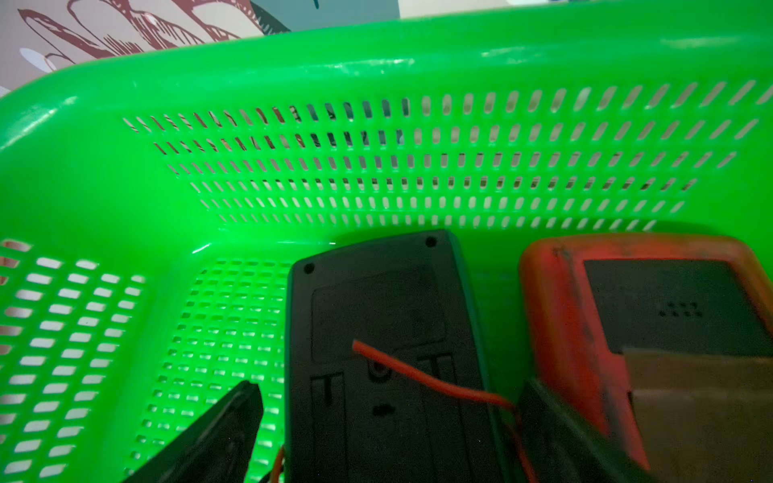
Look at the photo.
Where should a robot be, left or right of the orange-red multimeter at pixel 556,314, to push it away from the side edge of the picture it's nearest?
Right.
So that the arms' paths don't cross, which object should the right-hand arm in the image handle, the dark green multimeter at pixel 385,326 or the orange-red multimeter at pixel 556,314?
The orange-red multimeter.
